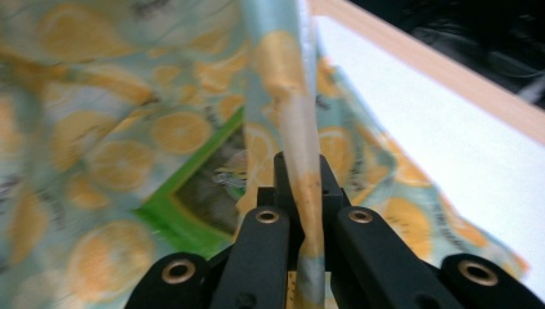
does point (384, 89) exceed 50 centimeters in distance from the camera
Nope.
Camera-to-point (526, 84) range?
It's roughly 137.0 centimeters from the lens.
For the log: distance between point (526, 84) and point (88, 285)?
186.9 centimeters or so.
